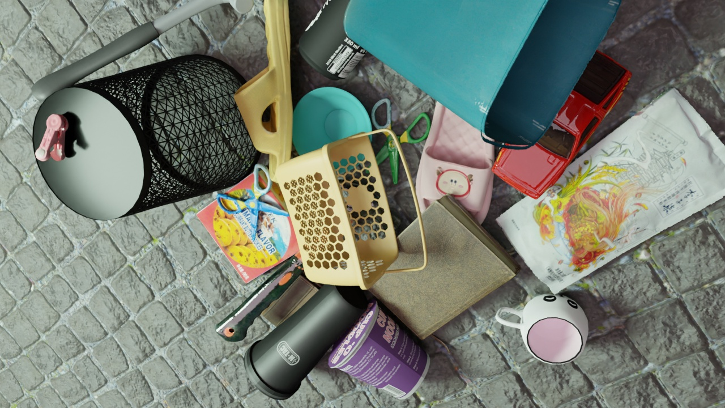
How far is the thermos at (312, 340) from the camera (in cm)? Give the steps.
Edges: (358, 286), (264, 394)
Physical span parallel to the image plane ≈ 22.7 cm
Span in the image = √((358 − 264)² + (394 − 286)²) = 143 px
Focal length ≈ 520 px
Distance from the camera = focal length × physical span ÷ span in the image = 520 × 22.7 ÷ 143 = 82.5 cm
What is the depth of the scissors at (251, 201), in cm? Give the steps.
Edges: (219, 208), (268, 170)
Physical span parallel to the image plane ≈ 9.5 cm
Span in the image = √((268 − 219)² + (208 − 170)²) = 62 px
Distance from the camera = focal length × physical span ÷ span in the image = 520 × 9.5 ÷ 62 = 79.7 cm
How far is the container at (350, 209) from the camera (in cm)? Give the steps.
Edges: (329, 143), (375, 283)
Physical span parallel to the image plane ≈ 19.1 cm
Span in the image = √((375 − 329)² + (283 − 143)²) = 147 px
Distance from the camera = focal length × physical span ÷ span in the image = 520 × 19.1 ÷ 147 = 67.6 cm
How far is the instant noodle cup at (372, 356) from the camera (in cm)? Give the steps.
Edges: (349, 331), (419, 386)
Physical span parallel to the image plane ≈ 13.9 cm
Span in the image = √((419 − 349)² + (386 − 331)²) = 89 px
Distance from the camera = focal length × physical span ÷ span in the image = 520 × 13.9 ÷ 89 = 81.2 cm
